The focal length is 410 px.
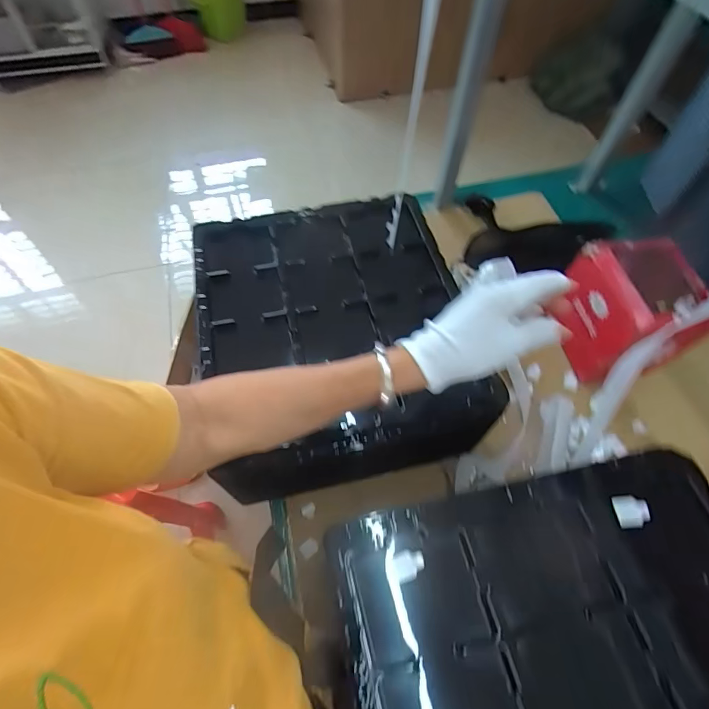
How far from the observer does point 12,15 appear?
158.9 cm

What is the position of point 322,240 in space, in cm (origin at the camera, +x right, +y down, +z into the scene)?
(-4.7, -16.2, 58.6)

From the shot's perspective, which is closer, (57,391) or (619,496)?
(57,391)

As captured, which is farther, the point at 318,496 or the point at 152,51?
the point at 152,51

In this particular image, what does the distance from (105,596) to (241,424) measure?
0.180m

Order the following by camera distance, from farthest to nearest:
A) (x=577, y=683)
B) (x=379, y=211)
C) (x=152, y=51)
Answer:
(x=152, y=51), (x=379, y=211), (x=577, y=683)

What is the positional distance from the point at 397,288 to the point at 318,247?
128mm

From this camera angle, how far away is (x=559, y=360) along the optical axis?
2.399ft

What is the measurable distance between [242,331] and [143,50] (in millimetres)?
2494

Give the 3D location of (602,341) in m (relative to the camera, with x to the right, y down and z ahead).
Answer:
(0.353, -0.019, 0.605)

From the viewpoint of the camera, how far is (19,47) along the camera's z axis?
1692mm

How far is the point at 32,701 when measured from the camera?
0.451 ft

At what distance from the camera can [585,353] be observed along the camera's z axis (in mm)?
624

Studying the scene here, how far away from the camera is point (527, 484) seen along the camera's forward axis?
36.3cm

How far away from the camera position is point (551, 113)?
7.230 feet

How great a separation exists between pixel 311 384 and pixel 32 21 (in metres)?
2.257

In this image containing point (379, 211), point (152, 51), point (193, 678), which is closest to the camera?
point (193, 678)

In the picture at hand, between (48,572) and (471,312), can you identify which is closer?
(48,572)

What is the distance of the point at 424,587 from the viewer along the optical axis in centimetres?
37.9

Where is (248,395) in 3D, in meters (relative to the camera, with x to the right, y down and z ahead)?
(-0.092, 0.035, 0.353)

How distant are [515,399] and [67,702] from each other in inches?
21.27

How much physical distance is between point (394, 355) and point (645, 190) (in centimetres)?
85.0

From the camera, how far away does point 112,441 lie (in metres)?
0.247
